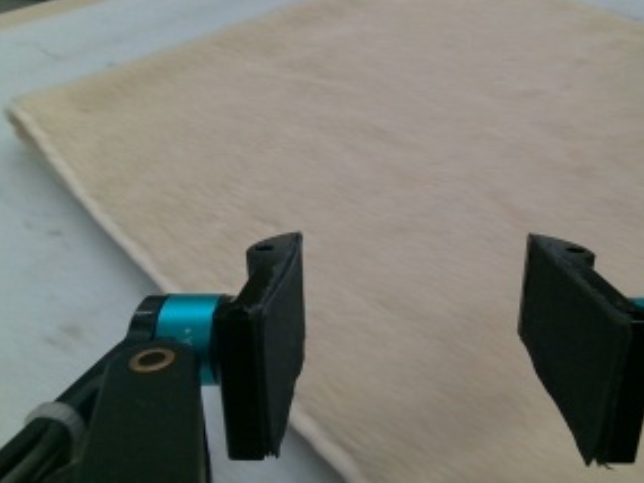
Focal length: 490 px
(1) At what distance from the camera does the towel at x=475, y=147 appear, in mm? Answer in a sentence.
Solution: The z-distance from the camera to the towel at x=475, y=147 is 249 mm.
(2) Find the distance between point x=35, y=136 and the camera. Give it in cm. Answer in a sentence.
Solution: From the lens, point x=35, y=136 is about 25.3 cm away.
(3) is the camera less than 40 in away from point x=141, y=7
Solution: yes
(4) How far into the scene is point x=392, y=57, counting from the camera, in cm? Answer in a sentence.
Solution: The depth of point x=392, y=57 is 31.1 cm.
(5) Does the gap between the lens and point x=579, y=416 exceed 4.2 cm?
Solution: yes
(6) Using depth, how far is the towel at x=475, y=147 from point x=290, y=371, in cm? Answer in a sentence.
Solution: The distance from the towel at x=475, y=147 to point x=290, y=371 is 19.8 cm.
